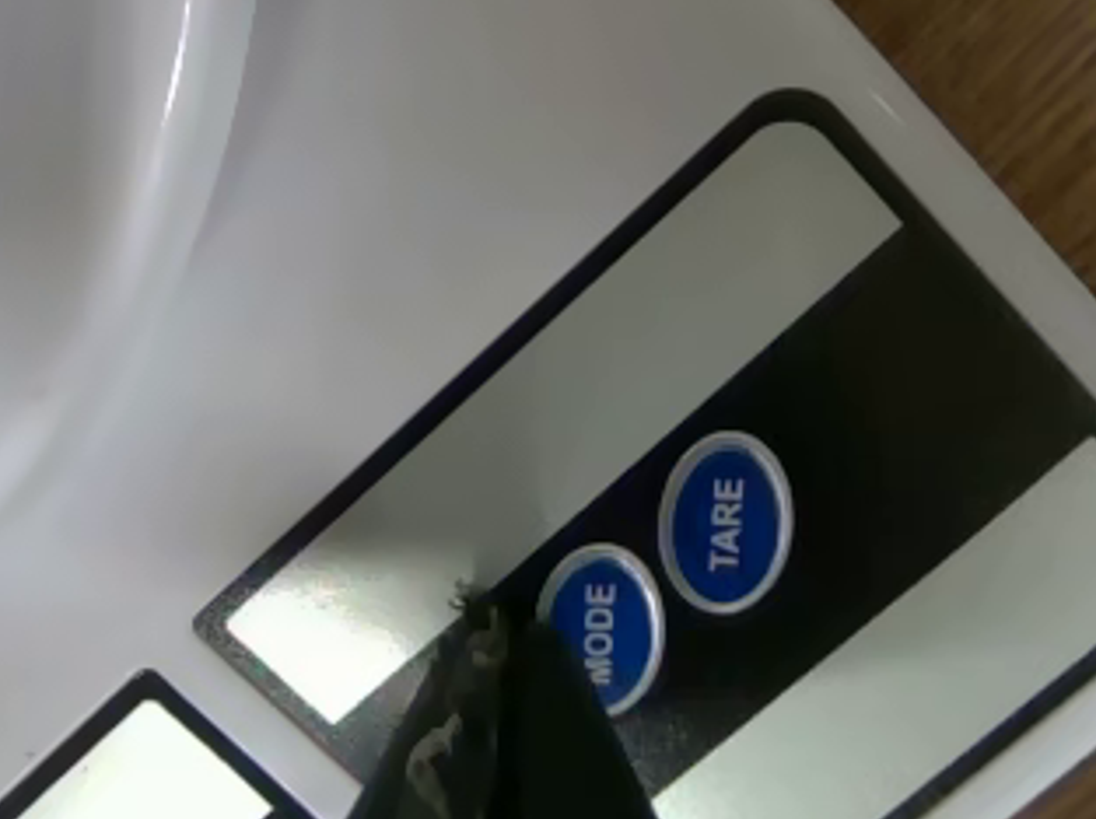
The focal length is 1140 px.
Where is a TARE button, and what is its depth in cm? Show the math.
Pixel: (726, 502)
Endpoints: (726, 432), (726, 614)
Size in pixels = 614 − 432 = 182 px
Actual size ≈ 1.6 cm
Distance = focal length × actual size ÷ size in pixels = 1140 × 1.6 ÷ 182 = 10.0 cm
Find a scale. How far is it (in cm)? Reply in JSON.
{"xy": [611, 246], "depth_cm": 9.2}
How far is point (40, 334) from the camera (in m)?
0.086
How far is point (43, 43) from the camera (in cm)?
8.1
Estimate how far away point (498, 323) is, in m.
0.093
